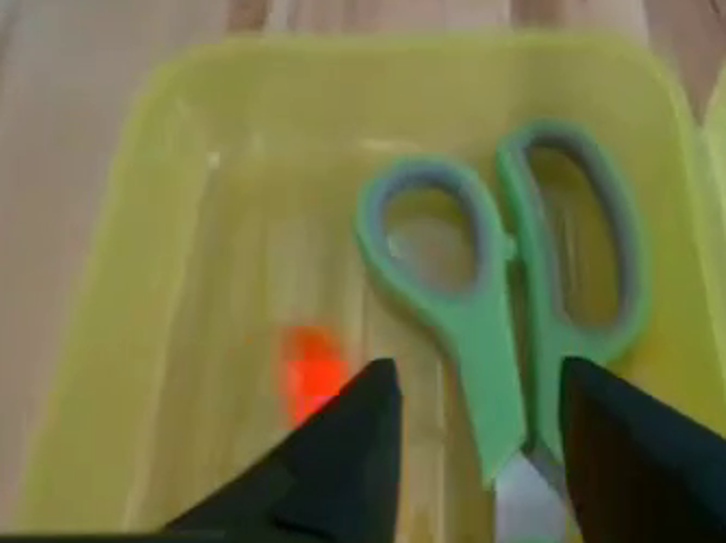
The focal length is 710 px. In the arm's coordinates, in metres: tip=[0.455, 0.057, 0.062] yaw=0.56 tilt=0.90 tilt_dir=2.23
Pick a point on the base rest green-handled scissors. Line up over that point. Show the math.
Base rest green-handled scissors: pixel (518, 435)
Where the gripper would land: (502, 482)
Offset right in the image ~ 0.005 m
Offset up in the image ~ 0.010 m
Image right, in the arm's axes = (cos(yaw), sin(yaw)) = (cos(0.56), sin(0.56)) = (0.847, 0.531)
Image up, in the arm's axes = (-sin(yaw), cos(yaw)) = (-0.531, 0.847)
Move = offset right * image right + offset up * image up = 0.005 * (0.847, 0.531) + 0.010 * (-0.531, 0.847) = (-0.001, 0.011) m
Target = tip + move = (0.455, 0.057) + (-0.001, 0.011) = (0.454, 0.068) m
Distance to move = sqrt((-0.001)**2 + 0.011**2) = 0.011 m
Lined up before the move (within 0.02 m)? 0.011 < 0.02, so yes
